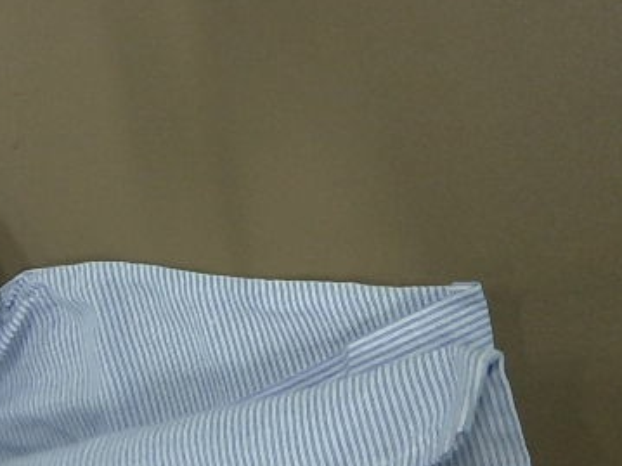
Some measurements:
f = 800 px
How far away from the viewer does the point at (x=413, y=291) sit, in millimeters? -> approx. 259mm
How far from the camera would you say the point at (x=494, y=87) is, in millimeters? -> approx. 252mm
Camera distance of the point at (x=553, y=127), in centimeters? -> approx. 24.5cm
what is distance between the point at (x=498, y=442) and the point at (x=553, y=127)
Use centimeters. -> approx. 9.7cm
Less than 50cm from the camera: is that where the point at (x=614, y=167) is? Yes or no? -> yes
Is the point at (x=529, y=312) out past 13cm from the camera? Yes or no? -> yes
